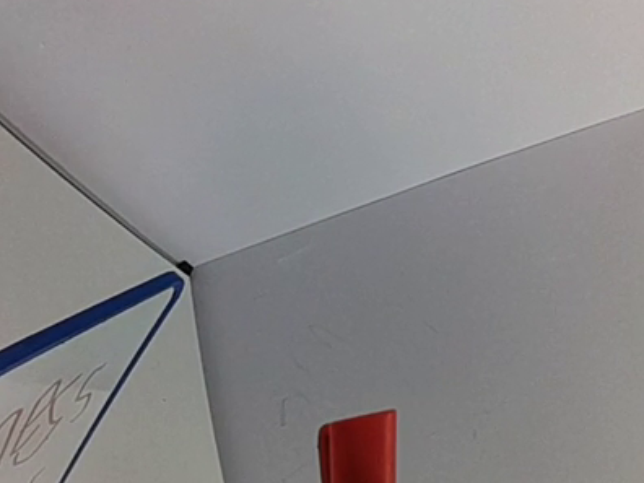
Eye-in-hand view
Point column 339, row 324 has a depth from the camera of 89 cm.
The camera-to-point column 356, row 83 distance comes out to 71 cm.
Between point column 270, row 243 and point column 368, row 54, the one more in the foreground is point column 368, row 54.
